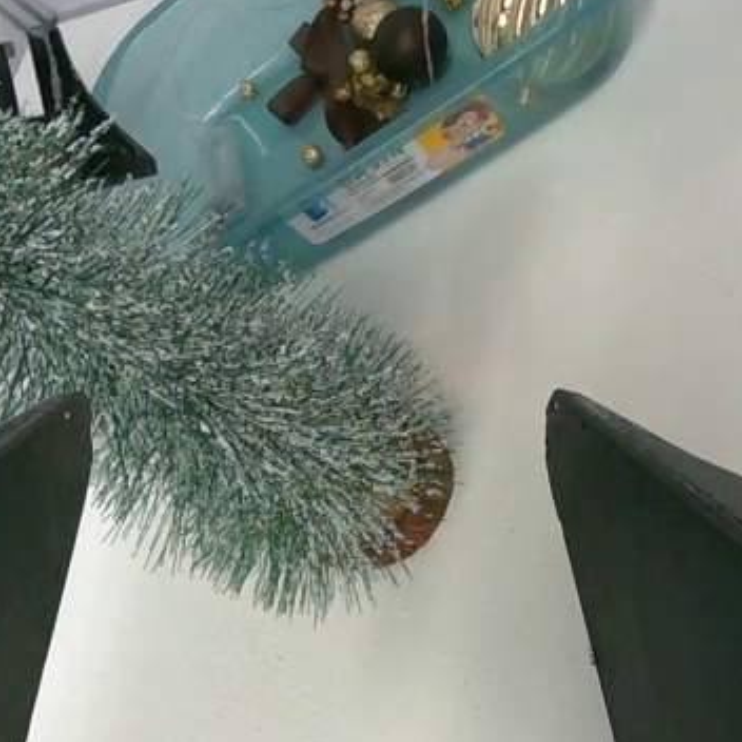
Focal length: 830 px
Suppose a caption reads 'the frosted tree at <41, 283> appears on the right side of the dark bauble at <412, 43>'. Is the caption in error?
[A] no [B] yes
[B]

Suppose the dark bauble at <412, 43> leans over sideways onto the frosted tree at <41, 283>. Which side of the dark bauble at <412, 43> should be propped, left or right, camera's view?
[A] left [B] right
[A]

Once the picture is rotated 180 degrees, which would have the larger top-origin y pixel value, the brown star-shaped ornament at <338, 43> or the frosted tree at <41, 283>?
[A] the frosted tree [B] the brown star-shaped ornament
[B]

In a depth visualization where nearer surfaces are drawn brighter, which would appear darker, the frosted tree at <41, 283> or the brown star-shaped ornament at <338, 43>?
[A] the frosted tree [B] the brown star-shaped ornament
[B]

